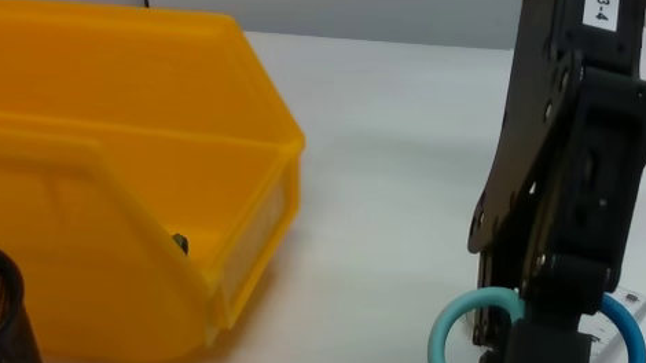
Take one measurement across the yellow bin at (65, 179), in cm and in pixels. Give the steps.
Actual size ≈ 17.3 cm
Edge pixels: (101, 358), (125, 6)
Apparent size = sqrt((125 - 101)^2 + (358 - 6)^2) = 353 px
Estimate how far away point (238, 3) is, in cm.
78.0
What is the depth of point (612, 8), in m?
0.246
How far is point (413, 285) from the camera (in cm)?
43.7
